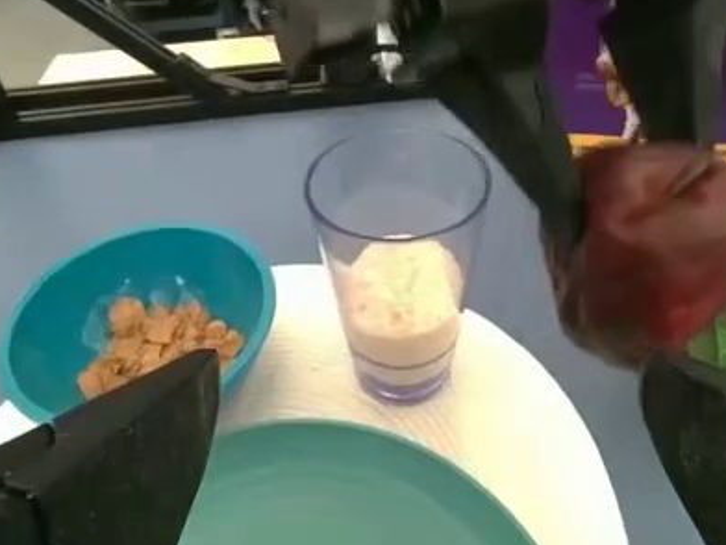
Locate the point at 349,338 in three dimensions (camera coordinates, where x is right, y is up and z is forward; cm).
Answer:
(-0.7, -3.6, 32.8)

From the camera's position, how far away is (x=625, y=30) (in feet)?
0.673

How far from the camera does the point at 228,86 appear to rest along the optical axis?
58.8cm

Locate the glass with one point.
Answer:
(397, 266)

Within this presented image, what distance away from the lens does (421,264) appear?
26.0 cm

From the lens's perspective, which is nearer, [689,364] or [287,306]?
[689,364]

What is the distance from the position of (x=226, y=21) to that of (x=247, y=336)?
2798 millimetres

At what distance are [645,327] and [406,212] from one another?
152mm

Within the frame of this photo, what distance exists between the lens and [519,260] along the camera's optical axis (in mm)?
437

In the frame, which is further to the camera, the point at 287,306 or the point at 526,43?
the point at 287,306

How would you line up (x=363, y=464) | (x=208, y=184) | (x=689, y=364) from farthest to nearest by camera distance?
1. (x=208, y=184)
2. (x=363, y=464)
3. (x=689, y=364)

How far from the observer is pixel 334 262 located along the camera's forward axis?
27.4cm

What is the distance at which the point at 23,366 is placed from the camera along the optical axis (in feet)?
1.063

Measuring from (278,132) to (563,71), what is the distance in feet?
0.874

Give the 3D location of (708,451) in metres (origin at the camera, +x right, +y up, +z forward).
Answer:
(0.050, -0.026, 0.086)

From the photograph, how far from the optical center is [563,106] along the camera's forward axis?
46.2 centimetres

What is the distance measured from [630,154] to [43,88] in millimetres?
635

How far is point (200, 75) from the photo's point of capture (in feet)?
1.896
